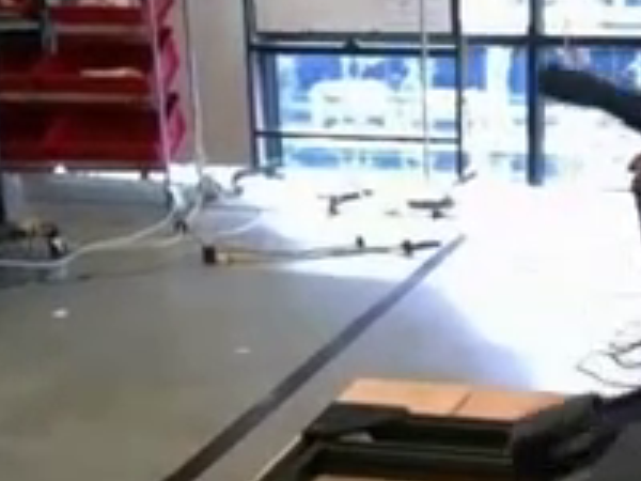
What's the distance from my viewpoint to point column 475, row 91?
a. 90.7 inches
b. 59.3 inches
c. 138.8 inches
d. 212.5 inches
d
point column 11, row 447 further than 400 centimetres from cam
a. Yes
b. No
b
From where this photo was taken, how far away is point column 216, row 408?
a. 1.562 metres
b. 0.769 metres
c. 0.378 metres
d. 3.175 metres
d
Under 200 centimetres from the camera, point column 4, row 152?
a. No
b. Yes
a
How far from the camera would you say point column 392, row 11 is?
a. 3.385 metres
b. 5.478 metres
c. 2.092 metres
b
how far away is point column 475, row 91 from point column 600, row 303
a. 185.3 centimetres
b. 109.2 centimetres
a
